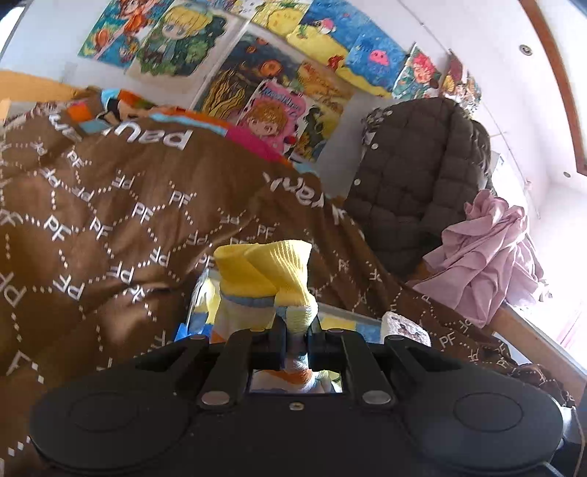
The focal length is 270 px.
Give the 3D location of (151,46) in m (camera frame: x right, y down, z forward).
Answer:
(-0.515, -0.729, 0.657)

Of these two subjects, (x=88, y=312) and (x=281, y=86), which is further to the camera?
(x=281, y=86)

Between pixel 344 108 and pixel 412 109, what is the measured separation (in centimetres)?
32.8

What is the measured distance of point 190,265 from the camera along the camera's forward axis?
0.362m

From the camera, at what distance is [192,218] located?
408 mm

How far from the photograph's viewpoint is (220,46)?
75.1 cm

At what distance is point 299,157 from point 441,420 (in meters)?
1.082

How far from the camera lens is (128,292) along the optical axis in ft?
0.807

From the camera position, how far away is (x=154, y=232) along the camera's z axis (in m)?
0.348

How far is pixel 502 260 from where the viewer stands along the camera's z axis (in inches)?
20.86

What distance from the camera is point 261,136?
3.142 ft

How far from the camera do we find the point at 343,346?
0.305 ft

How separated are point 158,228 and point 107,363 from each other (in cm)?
22.9

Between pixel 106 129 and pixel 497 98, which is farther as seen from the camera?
pixel 497 98

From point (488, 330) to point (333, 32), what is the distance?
1.177 meters

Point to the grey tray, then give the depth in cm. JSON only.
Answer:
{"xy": [196, 293], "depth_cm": 31.1}

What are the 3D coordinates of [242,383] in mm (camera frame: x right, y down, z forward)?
(-14, 34, 66)

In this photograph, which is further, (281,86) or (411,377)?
(281,86)

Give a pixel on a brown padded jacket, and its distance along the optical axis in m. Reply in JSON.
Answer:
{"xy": [414, 175], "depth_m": 0.765}

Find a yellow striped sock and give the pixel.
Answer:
[267,274]
